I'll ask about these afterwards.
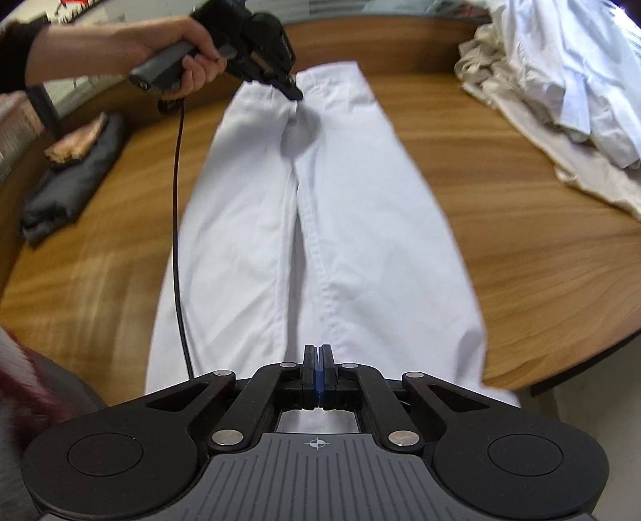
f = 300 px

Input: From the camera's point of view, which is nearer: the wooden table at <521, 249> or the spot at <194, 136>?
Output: wooden table at <521, 249>
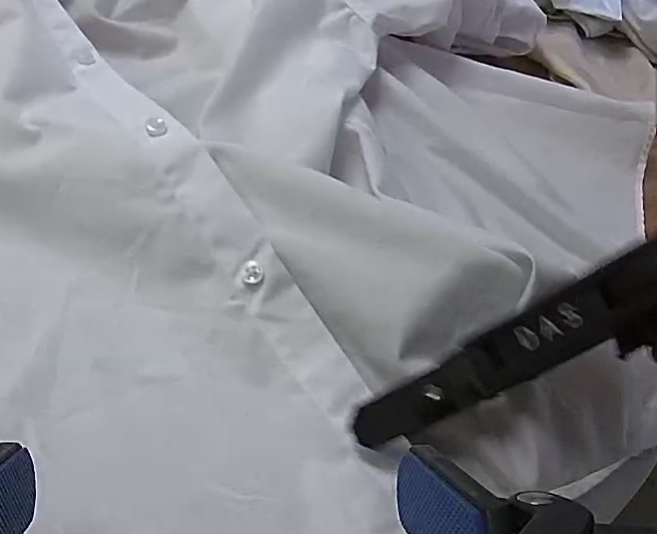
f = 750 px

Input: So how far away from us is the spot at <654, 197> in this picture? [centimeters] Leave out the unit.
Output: 51.6
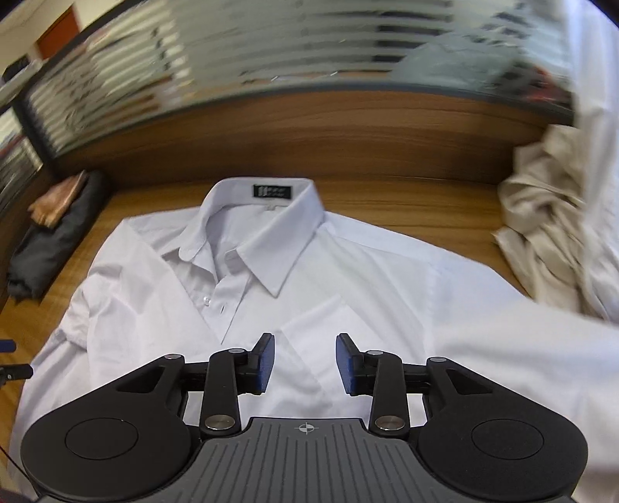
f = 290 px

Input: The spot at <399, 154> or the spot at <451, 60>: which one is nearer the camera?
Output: spot at <451, 60>
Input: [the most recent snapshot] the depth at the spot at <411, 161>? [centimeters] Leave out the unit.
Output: 37.4
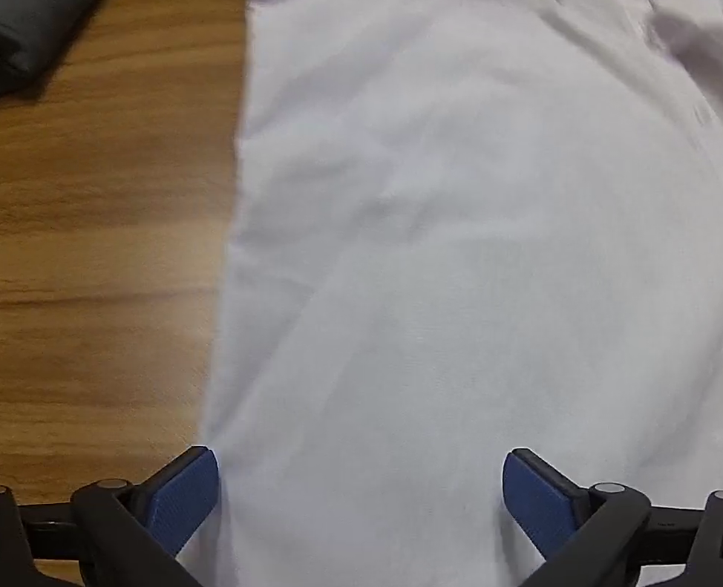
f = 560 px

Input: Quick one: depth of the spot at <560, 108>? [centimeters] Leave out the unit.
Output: 26.7
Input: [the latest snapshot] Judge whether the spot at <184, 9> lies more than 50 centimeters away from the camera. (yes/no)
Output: No
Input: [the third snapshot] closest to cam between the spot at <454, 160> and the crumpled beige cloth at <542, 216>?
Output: crumpled beige cloth at <542, 216>
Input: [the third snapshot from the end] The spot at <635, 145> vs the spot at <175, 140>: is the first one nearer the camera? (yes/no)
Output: No
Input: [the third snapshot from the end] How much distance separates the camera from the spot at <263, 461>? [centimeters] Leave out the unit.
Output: 31.0
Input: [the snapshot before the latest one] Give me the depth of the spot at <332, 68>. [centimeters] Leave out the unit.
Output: 30.8
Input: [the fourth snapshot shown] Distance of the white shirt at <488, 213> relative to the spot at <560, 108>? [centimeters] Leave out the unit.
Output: 8.4
